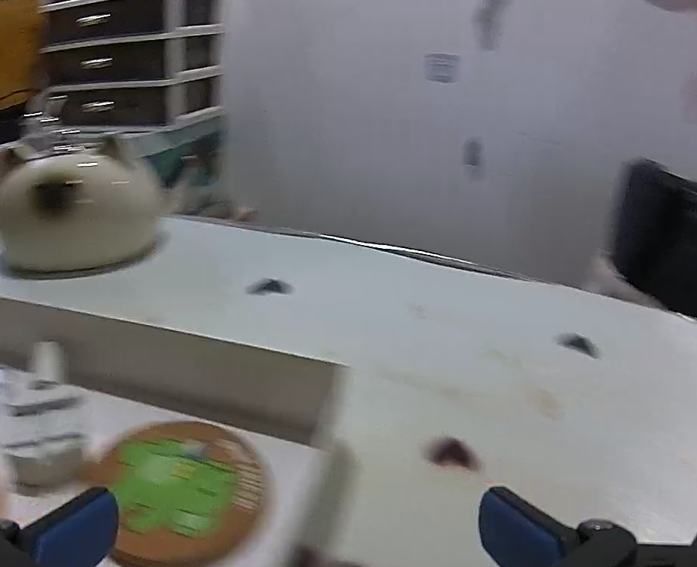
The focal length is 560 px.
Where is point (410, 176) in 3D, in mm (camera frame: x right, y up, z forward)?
(127, 221, 1135)

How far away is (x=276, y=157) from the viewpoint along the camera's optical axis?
1.219 meters

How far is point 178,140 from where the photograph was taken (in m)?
1.056

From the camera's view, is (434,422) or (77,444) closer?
(77,444)

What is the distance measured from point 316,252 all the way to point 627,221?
0.379 meters

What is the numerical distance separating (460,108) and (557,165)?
21.7cm

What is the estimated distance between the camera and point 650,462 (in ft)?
1.000

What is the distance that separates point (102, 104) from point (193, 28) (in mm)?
237

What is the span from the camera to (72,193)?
0.458 m

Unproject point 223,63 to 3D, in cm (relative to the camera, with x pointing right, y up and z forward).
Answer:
(-26.5, 49.2, 115.5)

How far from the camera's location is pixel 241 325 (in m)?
0.421

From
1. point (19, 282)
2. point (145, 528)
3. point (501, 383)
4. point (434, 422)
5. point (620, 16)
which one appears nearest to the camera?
point (145, 528)

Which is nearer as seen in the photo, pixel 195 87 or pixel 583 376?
pixel 583 376

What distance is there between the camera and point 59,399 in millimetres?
294

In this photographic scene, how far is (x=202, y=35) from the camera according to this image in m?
1.042

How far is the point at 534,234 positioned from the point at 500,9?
448 millimetres

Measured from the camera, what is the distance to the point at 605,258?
669 mm

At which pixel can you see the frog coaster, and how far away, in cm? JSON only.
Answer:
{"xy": [182, 486], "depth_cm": 26.0}
